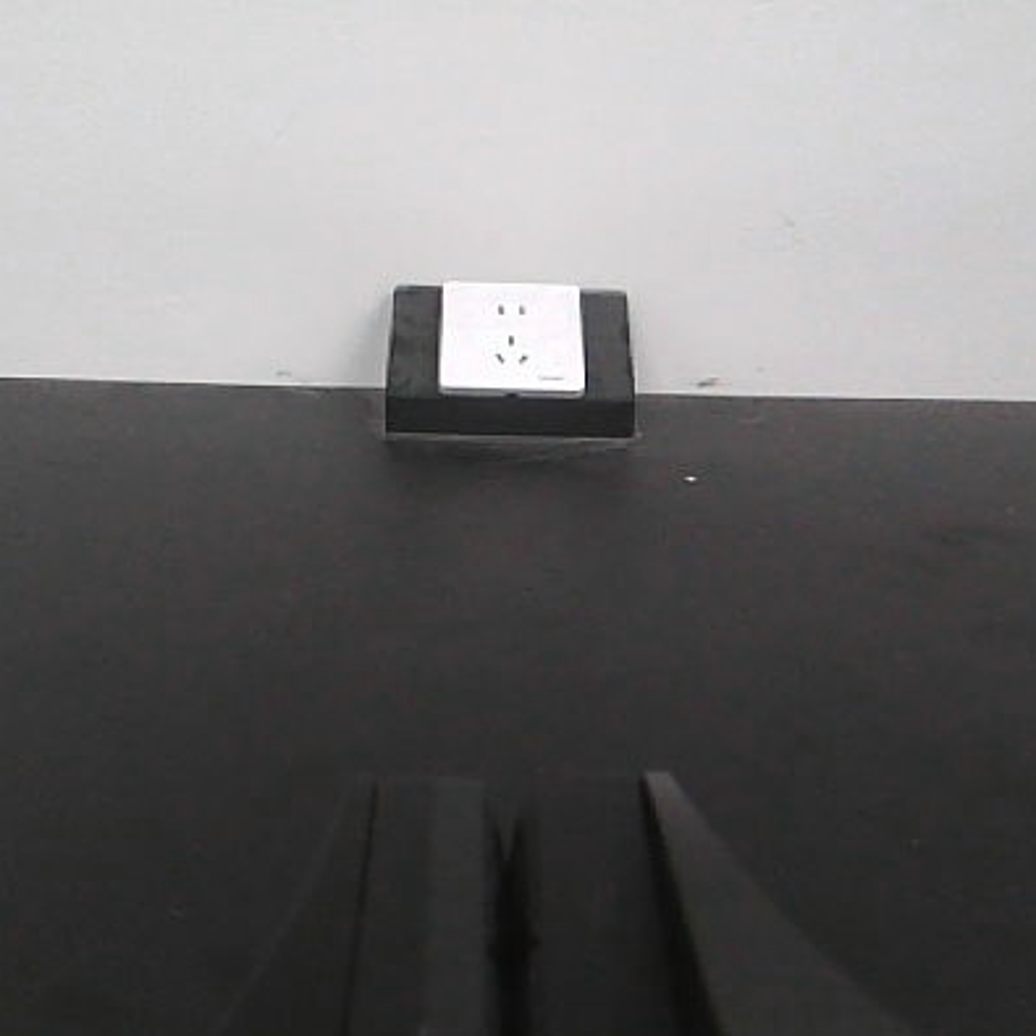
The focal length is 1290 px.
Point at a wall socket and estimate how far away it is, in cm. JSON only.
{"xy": [510, 342], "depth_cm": 77.1}
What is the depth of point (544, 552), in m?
0.611
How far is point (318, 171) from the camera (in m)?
0.786
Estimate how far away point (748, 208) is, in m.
0.801
